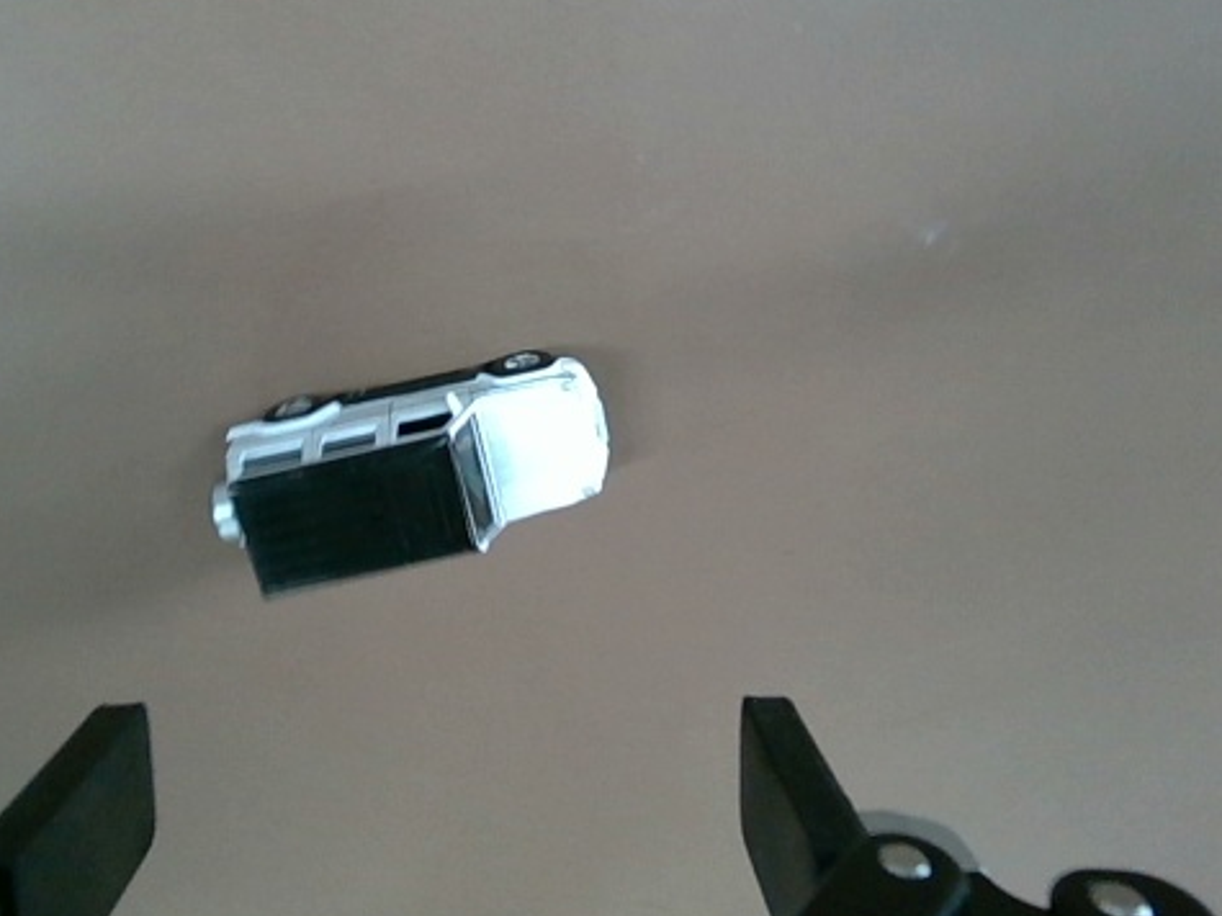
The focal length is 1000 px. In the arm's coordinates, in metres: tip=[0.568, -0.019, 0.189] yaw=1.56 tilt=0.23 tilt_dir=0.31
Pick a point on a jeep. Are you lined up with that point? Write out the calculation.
Jeep: pixel (412, 479)
Spot straight below the gripper: (442, 351)
Offset right in the picture ≈ -0.011 m
Offset up in the picture ≈ -0.026 m
Picture right, in the arm's axes = (cos(yaw), sin(yaw)) = (cos(1.56), sin(1.56)) = (0.011, 1.000)
Picture up, in the arm's axes = (-sin(yaw), cos(yaw)) = (-1.000, 0.011)
Move = offset right × picture right + offset up × picture up = -0.011 × (0.011, 1.000) + (-0.026) × (-1.000, 0.011) = (0.026, -0.011) m
New position = tip + move = (0.568, -0.019) + (0.026, -0.011) = (0.594, -0.030) m
Distance to move = √(0.026² + (-0.011)²) = 0.028 m
Lined up (within 0.02 m)? 0.028 ≥ 0.02, so no
